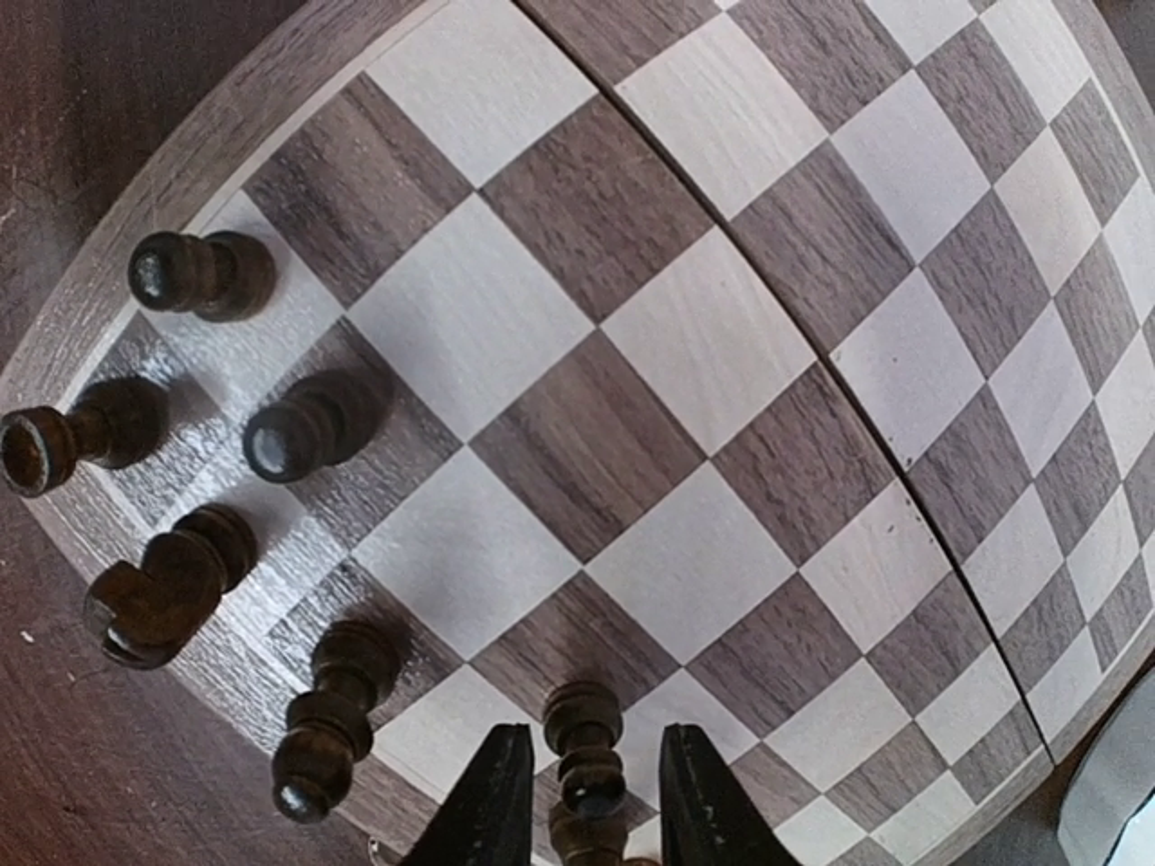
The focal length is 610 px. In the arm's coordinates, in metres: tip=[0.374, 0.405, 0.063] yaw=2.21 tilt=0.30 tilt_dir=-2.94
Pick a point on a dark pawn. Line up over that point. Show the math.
Dark pawn: pixel (219, 278)
Going straight down, the gripper lands at: (596, 755)
Gap right in the image ~ -0.055 m
Gap up in the image ~ 0.079 m
Image right, in the arm's axes = (cos(yaw), sin(yaw)) = (cos(2.21), sin(2.21)) = (-0.597, 0.803)
Image up, in the arm's axes = (-sin(yaw), cos(yaw)) = (-0.803, -0.597)
Move = gap right * image right + gap up * image up = -0.055 * (-0.597, 0.803) + 0.079 * (-0.803, -0.597) = (-0.031, -0.091) m
Goal = tip + move = (0.374, 0.405) + (-0.031, -0.091) = (0.343, 0.314) m
Length of the move = sqrt((-0.031)**2 + (-0.091)**2) = 0.096 m
Lined up before moving (within 0.02 m)? 0.096 >= 0.02, so no
